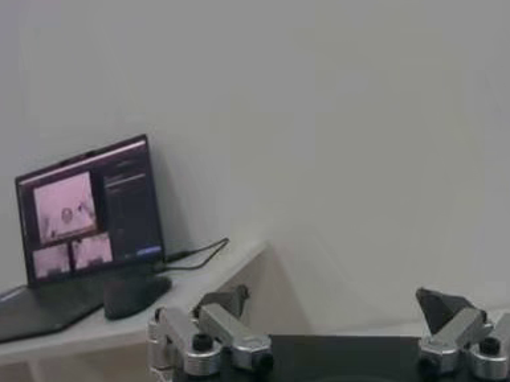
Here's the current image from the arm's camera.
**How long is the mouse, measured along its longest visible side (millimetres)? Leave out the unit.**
91

